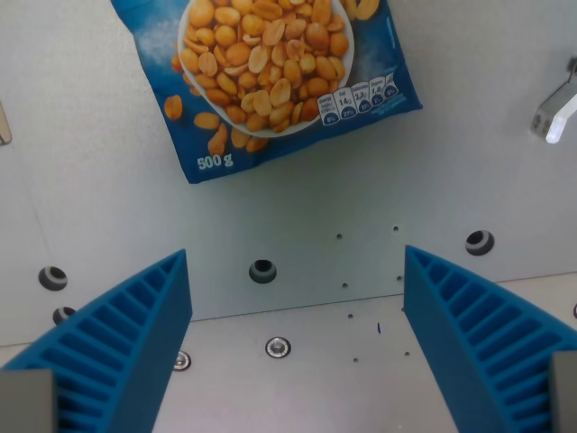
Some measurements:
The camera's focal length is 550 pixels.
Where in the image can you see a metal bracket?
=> (x=557, y=113)
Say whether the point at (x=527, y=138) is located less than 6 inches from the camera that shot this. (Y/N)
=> N
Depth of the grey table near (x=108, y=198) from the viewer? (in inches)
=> That's 13.2 inches.
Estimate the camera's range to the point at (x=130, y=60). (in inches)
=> 11.8 inches or so.
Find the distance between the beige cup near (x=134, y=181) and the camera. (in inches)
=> I can't answer that: there isn't a beige cup in the photo.
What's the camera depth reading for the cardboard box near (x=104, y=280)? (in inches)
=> I don't see the cardboard box anywhere in the frame.
